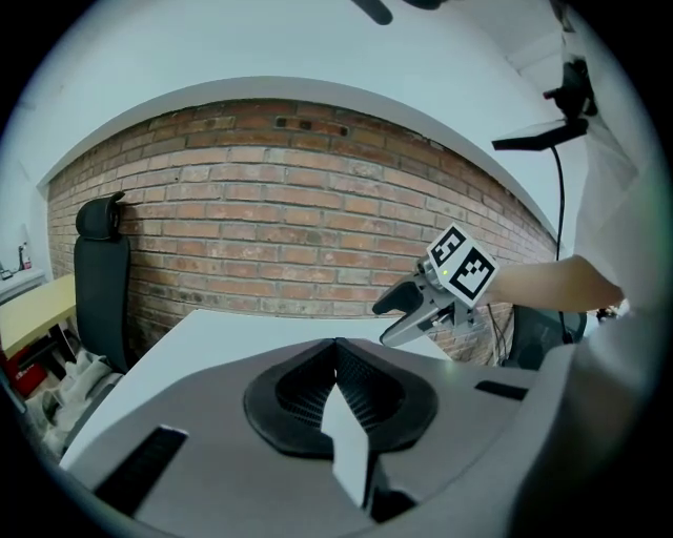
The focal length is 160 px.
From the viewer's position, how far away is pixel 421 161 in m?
0.477

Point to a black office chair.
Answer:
(100, 275)

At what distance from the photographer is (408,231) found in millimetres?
532

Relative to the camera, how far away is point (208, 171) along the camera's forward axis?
37.4cm

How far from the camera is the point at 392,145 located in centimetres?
44.9

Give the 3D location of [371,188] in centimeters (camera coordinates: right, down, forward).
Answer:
(11.8, -25.1, 47.5)

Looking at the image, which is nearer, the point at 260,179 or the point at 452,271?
the point at 452,271

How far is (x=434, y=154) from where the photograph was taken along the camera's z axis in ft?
1.570

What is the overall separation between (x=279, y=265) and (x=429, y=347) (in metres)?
0.541

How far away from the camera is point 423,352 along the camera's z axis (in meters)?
0.400

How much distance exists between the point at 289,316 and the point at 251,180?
0.460m

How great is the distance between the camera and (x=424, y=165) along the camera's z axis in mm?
483

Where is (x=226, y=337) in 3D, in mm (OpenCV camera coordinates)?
(-301, 199, 371)

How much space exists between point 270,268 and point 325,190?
0.969 feet

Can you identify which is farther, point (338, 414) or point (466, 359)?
point (466, 359)

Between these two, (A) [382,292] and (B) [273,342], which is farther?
(A) [382,292]

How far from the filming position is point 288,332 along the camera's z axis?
0.452 meters

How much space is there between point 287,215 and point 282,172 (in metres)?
0.132
